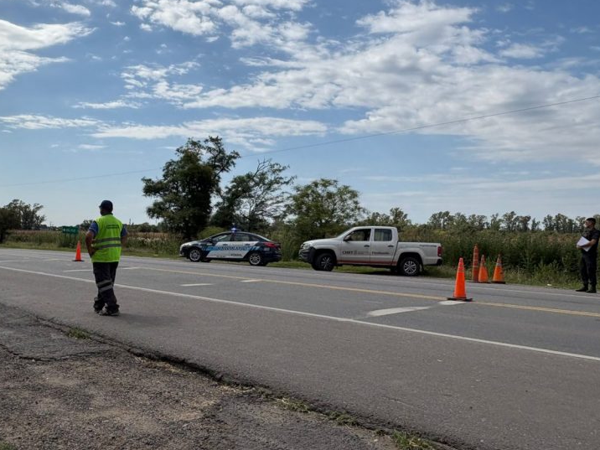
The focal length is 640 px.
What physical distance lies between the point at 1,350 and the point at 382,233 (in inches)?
703

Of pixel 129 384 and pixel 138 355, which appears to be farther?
pixel 138 355

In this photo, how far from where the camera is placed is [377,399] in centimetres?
553

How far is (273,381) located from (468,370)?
80.1 inches

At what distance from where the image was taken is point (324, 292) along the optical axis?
13705 millimetres

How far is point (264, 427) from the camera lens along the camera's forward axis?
15.6ft

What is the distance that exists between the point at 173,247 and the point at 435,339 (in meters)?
35.4

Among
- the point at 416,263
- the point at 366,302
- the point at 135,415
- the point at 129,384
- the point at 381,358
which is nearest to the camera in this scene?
the point at 135,415

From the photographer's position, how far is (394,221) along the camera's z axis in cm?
3453

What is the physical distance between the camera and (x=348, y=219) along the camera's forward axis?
3308 cm

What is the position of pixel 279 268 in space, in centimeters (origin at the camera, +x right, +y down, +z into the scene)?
(-81, 170, 2496)

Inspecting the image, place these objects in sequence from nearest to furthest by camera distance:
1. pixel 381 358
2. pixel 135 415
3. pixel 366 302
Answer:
1. pixel 135 415
2. pixel 381 358
3. pixel 366 302

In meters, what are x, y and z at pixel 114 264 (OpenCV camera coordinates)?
(-2.95, 0.63, 10.02)

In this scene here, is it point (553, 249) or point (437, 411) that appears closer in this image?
point (437, 411)

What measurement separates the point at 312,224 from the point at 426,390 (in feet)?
85.1

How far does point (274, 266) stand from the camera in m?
27.0

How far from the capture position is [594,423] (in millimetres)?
5079

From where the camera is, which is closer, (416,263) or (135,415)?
(135,415)

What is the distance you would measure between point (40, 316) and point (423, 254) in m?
15.8

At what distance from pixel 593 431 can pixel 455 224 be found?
31571mm

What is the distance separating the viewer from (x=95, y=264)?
991cm

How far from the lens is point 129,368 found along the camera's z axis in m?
6.59

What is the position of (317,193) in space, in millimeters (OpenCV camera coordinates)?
(840, -1557, 32507)
